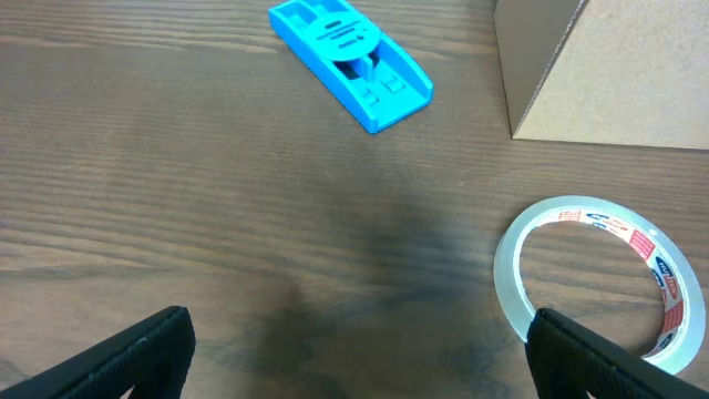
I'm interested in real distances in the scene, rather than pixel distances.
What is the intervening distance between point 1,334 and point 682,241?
0.359 m

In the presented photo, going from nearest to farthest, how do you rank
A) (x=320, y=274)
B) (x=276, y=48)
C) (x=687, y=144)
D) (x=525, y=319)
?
1. (x=525, y=319)
2. (x=320, y=274)
3. (x=687, y=144)
4. (x=276, y=48)

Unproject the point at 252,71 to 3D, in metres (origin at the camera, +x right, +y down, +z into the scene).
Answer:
(-0.080, -0.098, 0.272)

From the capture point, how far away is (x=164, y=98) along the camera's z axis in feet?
0.856

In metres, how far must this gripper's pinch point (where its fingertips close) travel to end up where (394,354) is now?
0.086

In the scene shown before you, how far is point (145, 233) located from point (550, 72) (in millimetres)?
237

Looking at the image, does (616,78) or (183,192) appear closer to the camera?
(616,78)

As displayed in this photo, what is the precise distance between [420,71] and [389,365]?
17.8 centimetres

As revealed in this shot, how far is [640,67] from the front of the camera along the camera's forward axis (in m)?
0.174

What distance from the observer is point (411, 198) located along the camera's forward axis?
0.212 meters

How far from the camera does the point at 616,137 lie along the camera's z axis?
0.220 meters

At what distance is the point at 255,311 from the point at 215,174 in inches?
3.65

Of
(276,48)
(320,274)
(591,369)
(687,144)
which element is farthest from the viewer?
(276,48)

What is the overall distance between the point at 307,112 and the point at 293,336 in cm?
14.7

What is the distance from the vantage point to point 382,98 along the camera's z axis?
9.54 inches

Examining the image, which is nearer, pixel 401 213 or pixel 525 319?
pixel 525 319

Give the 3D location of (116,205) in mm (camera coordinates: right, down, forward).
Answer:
(-145, 3, 215)

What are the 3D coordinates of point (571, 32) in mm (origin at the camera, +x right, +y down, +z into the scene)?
(97, -76, 162)

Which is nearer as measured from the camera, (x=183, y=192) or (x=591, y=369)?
(x=591, y=369)

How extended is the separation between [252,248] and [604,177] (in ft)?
0.696

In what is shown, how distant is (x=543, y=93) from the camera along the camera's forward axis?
195mm

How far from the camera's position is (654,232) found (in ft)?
0.600

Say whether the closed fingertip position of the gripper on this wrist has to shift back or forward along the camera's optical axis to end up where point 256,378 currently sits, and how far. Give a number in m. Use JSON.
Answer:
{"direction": "forward", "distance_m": 0.071}

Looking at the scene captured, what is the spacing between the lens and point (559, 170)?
0.719ft

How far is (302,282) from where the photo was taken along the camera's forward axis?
7.43 inches

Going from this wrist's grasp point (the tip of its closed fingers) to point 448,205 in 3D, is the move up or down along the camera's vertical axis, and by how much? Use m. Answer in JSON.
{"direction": "up", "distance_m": 0.031}

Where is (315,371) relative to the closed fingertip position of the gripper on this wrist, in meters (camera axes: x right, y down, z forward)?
(-0.019, 0.046, 0.071)
